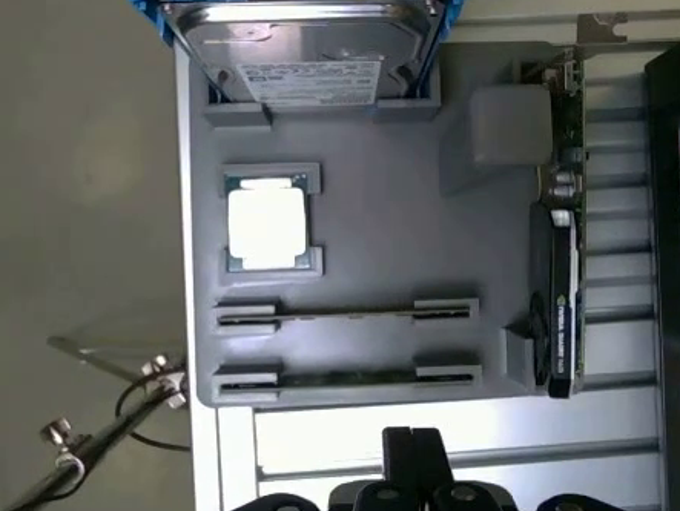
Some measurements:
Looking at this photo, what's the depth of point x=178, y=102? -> 14.0 inches
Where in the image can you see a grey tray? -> x=381, y=166
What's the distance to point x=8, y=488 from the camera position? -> 48.6 inches
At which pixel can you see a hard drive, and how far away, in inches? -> x=297, y=37, 8.7 inches
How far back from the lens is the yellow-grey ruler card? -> The camera can't see the yellow-grey ruler card from here.
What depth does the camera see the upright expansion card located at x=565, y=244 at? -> 10.7 inches
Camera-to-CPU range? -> 13.2 inches
